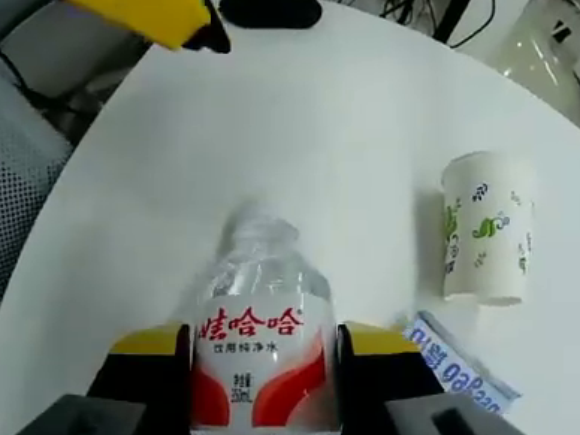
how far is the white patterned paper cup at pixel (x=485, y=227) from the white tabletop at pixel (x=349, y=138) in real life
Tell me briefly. roughly 115 mm
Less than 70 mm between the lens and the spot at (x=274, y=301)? no
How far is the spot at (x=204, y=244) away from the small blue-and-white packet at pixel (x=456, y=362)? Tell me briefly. 161 mm or so.
